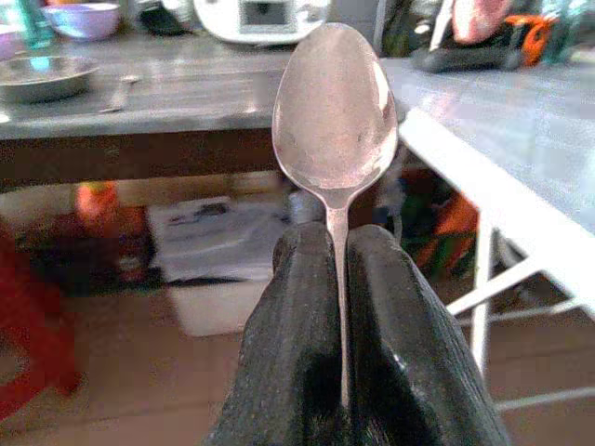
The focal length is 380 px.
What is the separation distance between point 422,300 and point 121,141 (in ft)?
1.554

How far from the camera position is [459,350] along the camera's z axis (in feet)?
0.200

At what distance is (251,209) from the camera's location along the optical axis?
1.058 metres

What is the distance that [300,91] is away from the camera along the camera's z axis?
0.125 m

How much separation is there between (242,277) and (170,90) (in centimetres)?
50.3

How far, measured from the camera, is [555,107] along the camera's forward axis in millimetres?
545

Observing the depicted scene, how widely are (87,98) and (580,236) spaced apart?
555 millimetres

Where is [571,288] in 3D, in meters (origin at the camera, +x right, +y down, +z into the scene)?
(0.192, 0.049, 0.260)

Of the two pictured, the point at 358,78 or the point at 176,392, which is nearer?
the point at 358,78

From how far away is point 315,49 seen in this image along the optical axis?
125 millimetres

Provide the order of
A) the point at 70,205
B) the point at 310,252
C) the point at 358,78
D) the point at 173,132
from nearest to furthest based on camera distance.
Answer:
1. the point at 310,252
2. the point at 358,78
3. the point at 173,132
4. the point at 70,205

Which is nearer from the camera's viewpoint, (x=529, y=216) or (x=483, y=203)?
(x=529, y=216)

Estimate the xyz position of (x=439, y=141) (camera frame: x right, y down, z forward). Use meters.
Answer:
(0.164, -0.088, 0.431)

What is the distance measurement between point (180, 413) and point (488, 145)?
83.5 cm

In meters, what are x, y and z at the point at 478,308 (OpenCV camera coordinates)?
(0.312, 0.155, 0.643)

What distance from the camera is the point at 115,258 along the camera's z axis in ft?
3.697

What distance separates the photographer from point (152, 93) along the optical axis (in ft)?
1.694

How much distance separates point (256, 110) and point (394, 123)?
0.379m

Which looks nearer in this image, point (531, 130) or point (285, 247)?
point (285, 247)

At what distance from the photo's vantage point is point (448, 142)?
422 mm

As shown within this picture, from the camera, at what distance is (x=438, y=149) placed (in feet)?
1.404

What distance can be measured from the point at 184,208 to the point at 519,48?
84.5 centimetres

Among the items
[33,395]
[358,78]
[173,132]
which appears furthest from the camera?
[33,395]
